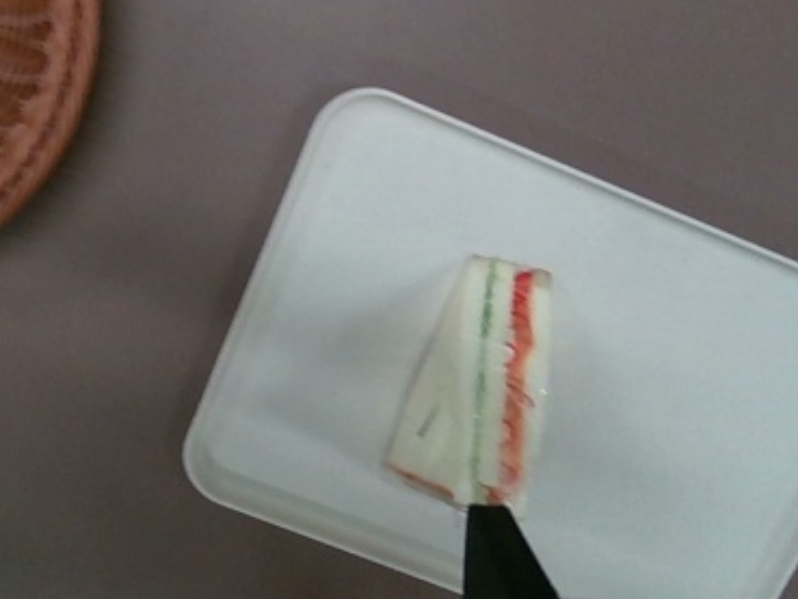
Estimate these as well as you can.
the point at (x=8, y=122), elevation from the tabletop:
0.8 in.
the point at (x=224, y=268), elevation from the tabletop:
0.0 in.
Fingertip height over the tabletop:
13.0 in.
